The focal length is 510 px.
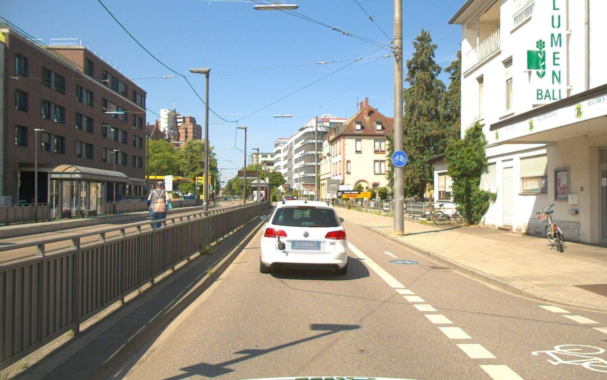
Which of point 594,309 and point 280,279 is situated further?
point 280,279

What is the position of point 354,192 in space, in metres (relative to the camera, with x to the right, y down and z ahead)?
(6.45, 0.77, 72.15)

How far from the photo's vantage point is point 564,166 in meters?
16.5

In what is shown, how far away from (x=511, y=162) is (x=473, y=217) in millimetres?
4614

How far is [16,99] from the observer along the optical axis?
44.0 metres

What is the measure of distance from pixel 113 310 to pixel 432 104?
144 feet

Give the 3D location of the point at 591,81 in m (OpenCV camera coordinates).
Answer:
(8.85, -3.15, 15.98)

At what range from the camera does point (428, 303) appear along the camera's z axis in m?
7.81

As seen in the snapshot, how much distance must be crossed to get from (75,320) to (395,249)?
12504 millimetres

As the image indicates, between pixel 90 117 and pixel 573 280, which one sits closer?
pixel 573 280

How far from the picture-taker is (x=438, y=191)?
3075 centimetres

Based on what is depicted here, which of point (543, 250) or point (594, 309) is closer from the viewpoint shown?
point (594, 309)

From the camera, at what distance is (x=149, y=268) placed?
7.68 m

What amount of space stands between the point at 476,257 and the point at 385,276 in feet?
12.0

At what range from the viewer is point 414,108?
4589cm

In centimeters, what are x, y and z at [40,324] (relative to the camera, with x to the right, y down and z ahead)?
(-224, 109, 427)

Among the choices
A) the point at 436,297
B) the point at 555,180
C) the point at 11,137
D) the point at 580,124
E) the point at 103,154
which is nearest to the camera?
the point at 436,297

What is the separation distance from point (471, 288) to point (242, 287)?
4044 millimetres

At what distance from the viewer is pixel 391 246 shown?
17547 mm

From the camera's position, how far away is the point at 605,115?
36.2ft

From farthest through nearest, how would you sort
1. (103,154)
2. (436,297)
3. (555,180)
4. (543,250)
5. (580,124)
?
(103,154), (555,180), (543,250), (580,124), (436,297)

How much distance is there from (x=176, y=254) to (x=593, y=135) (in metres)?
12.4

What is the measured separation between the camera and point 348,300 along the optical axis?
8100 millimetres
